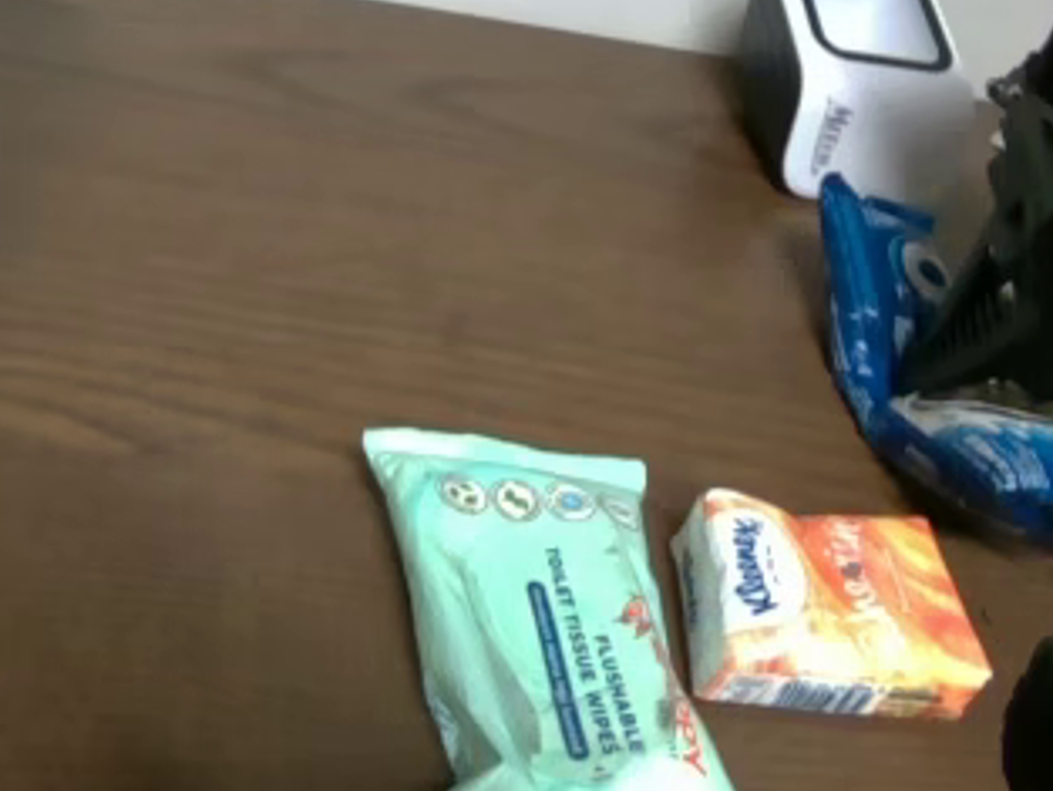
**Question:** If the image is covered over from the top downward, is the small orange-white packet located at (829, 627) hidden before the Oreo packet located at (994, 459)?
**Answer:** no

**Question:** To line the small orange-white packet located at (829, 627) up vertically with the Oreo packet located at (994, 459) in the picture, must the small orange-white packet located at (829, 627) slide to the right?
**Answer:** yes

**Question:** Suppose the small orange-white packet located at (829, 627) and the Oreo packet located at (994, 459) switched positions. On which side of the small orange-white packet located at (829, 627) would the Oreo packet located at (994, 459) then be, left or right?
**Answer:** left

